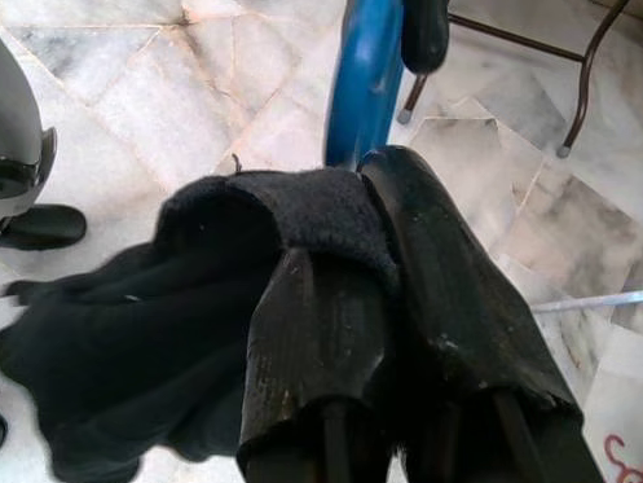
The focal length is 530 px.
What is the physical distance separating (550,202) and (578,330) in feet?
0.923

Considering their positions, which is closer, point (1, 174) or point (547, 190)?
point (1, 174)

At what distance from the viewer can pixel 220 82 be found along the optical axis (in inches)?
36.65

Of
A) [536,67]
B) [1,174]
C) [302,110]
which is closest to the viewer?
[1,174]

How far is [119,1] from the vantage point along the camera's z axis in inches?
35.25

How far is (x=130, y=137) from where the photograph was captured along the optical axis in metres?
0.848

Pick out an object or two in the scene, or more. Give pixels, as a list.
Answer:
- blue hanger [365,53]

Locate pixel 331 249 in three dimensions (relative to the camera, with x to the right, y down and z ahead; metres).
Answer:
(0.001, 0.001, 0.064)

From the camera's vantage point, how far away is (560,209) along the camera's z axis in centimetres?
118.3

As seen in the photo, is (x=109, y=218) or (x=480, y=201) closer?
(x=109, y=218)

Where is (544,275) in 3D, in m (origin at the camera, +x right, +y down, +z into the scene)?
(0.468, 0.070, 1.118)

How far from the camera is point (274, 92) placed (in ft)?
3.172

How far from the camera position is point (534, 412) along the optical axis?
0.076 meters

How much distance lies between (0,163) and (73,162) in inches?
17.13

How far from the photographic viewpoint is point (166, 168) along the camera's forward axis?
85.8 cm

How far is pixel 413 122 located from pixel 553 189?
37.4cm

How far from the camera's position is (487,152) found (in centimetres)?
113.5

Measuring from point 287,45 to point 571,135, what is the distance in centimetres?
66.9
